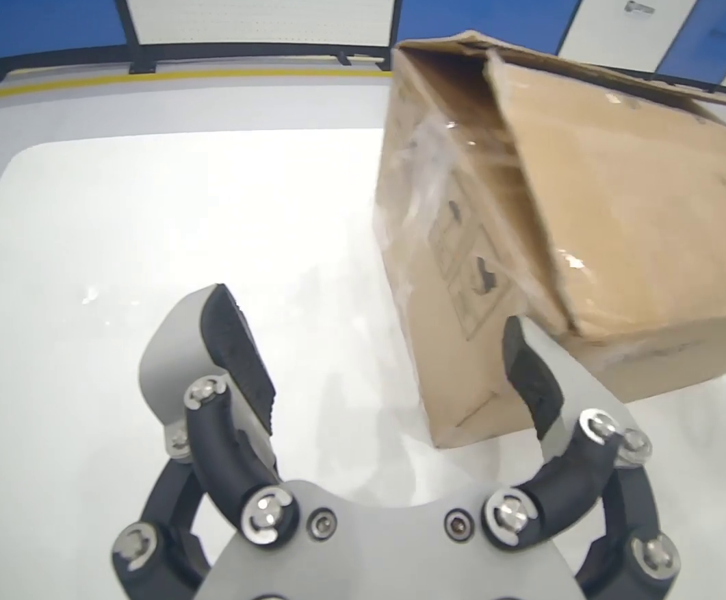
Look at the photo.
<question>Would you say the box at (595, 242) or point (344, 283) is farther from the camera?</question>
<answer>Point (344, 283).</answer>
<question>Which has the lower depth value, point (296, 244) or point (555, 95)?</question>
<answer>Point (555, 95).</answer>
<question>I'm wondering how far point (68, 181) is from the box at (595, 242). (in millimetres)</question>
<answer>Approx. 472 mm.</answer>
